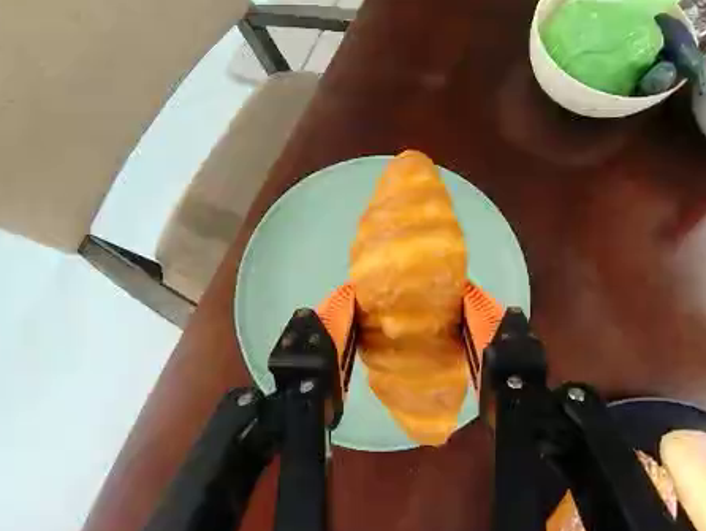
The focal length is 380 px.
Tell me the distance from the camera to pixel [41, 273]. (Unit: m) Tell me briefly. Answer: The z-distance from the camera to pixel [41, 273] is 1.256 m.
What is the depth value of pixel [277, 171]? (Unit: m) Answer in a sentence. Answer: From the viewpoint of this photo, pixel [277, 171] is 0.399 m away.
Which would the camera see as farther away: pixel [271, 97] or pixel [497, 186]? Answer in a sentence. Answer: Of pixel [271, 97] and pixel [497, 186], the one farther from the camera is pixel [271, 97].
Find how much deeper pixel [149, 319] is than pixel [618, 192] in this image. (Unit: m) Answer in a sentence. Answer: Seen from the camera, pixel [149, 319] lies further off than pixel [618, 192] by about 0.826 m.
How much distance separates the camera from pixel [676, 224]? (Unit: m) Answer in a sentence. Answer: The estimated depth of pixel [676, 224] from the camera is 0.338 m.
